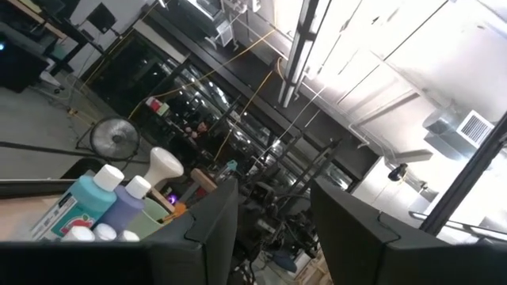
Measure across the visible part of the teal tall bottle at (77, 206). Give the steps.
True size ≈ 4.6 cm
Edge pixels: (64, 194), (94, 222)
Size in the image = √((94 - 64)² + (222 - 194)²) = 41 px
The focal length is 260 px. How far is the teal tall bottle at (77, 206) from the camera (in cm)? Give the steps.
Depth = focal length × true size / size in the image = 260 × 4.6 / 41 = 29.2 cm
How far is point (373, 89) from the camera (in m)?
3.289
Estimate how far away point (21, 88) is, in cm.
296.4
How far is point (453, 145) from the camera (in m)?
2.493
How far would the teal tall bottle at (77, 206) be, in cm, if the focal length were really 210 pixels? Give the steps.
Depth = focal length × true size / size in the image = 210 × 4.6 / 41 = 23.6 cm
